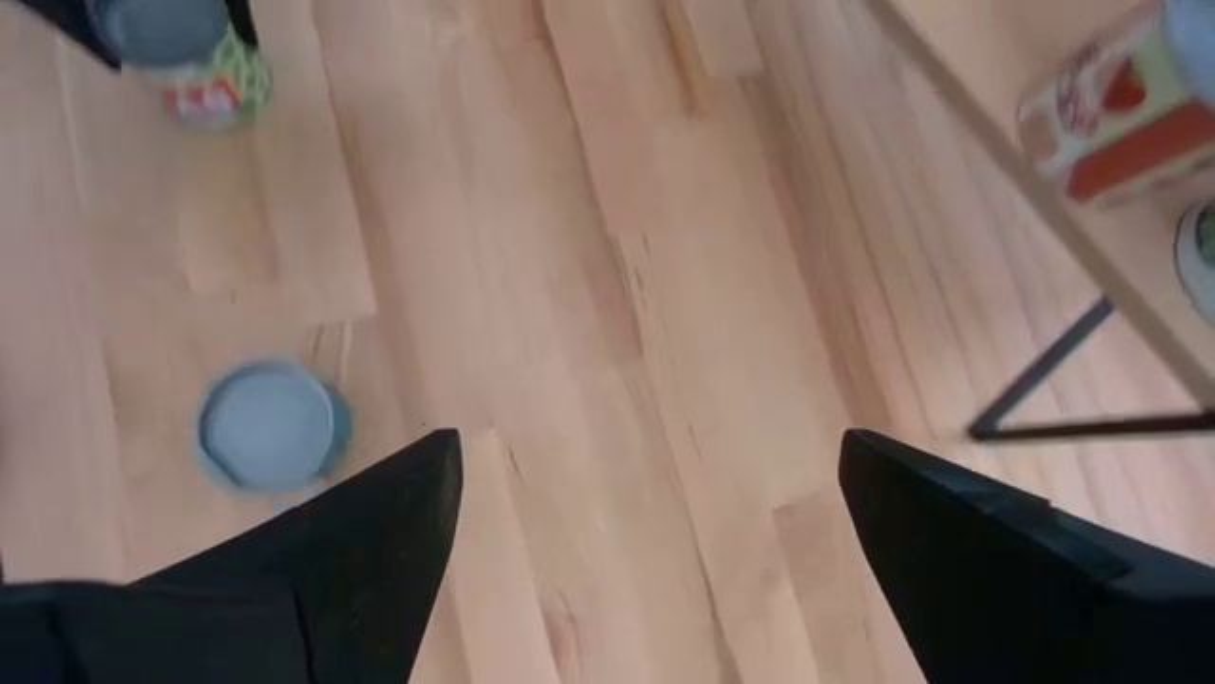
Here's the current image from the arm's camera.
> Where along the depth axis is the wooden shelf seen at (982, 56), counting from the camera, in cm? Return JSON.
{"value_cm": 25.2}
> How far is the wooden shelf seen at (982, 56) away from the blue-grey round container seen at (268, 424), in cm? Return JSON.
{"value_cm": 35.9}
